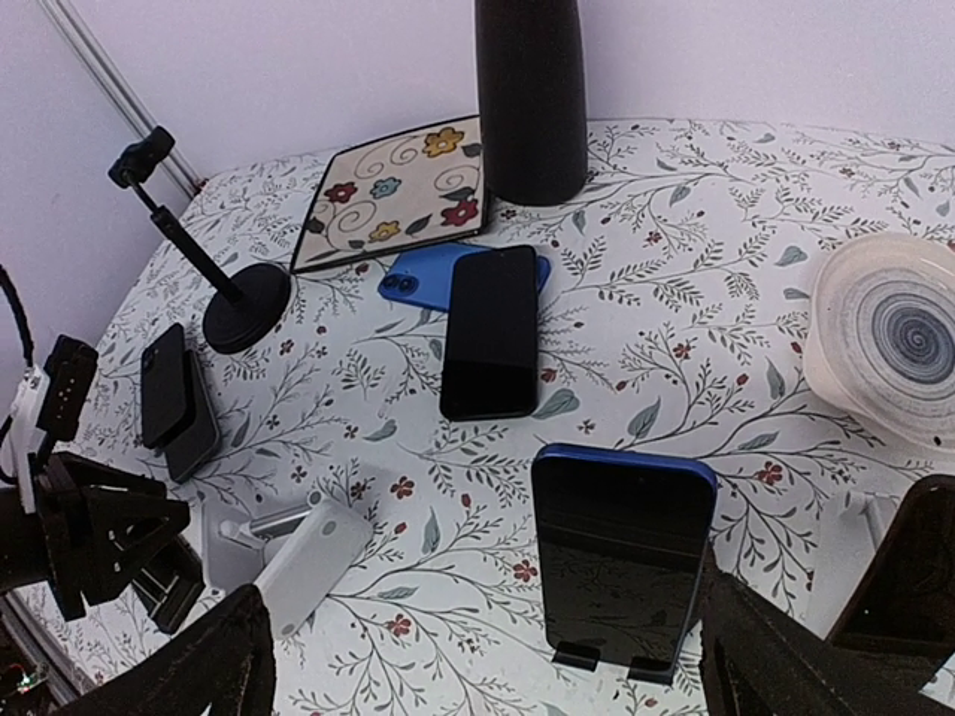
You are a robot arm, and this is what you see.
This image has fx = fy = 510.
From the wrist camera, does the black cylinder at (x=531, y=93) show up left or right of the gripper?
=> right
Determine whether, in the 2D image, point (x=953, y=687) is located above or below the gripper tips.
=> Below
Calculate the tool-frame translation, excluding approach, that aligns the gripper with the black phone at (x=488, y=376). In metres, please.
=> 0.007 to the right / 0.080 down
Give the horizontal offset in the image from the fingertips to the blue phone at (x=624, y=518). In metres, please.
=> 0.054 to the right
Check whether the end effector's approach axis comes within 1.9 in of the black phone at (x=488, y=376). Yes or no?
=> No
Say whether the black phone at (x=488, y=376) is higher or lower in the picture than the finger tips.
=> Higher
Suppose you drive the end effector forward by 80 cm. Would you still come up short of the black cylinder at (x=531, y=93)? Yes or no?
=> No
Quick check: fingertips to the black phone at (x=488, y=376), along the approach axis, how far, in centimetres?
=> 25.9
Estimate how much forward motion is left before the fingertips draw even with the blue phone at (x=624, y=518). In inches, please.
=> 3.0
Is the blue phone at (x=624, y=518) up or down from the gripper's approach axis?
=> down
